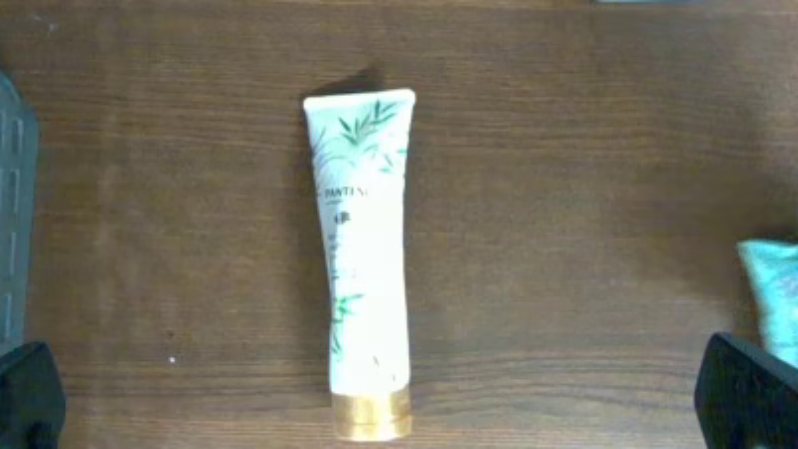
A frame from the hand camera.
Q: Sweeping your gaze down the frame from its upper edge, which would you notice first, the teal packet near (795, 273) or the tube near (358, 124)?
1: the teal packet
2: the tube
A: 2
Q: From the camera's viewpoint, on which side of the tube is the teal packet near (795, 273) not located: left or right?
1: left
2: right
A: 1
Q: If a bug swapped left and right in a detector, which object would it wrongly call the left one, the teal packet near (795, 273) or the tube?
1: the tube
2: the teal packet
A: 2
